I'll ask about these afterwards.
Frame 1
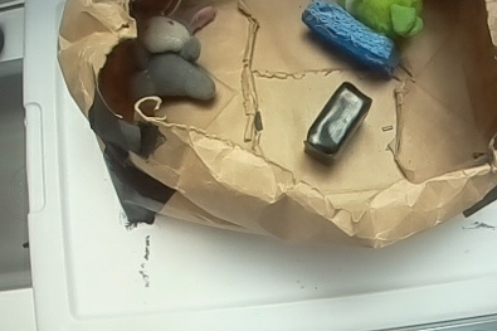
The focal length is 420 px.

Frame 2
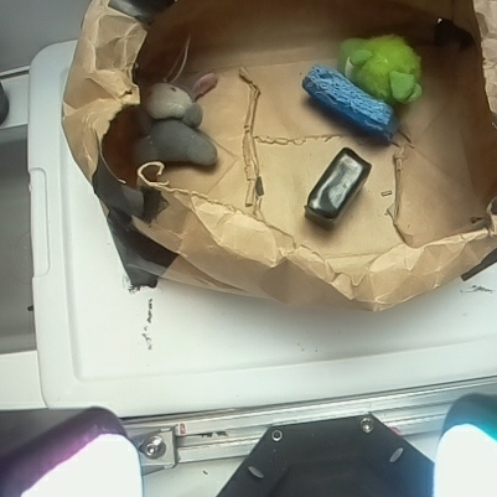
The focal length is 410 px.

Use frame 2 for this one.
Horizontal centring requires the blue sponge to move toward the left.
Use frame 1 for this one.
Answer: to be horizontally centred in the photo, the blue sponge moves left.
